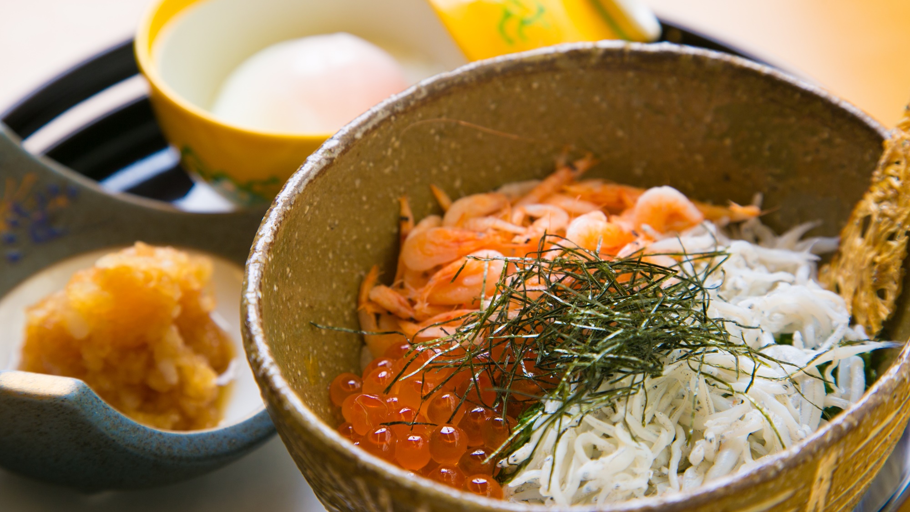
> How wide is the shirasu at pixel (715, 389) where the fingers would close on it?
approx. 4.9 cm
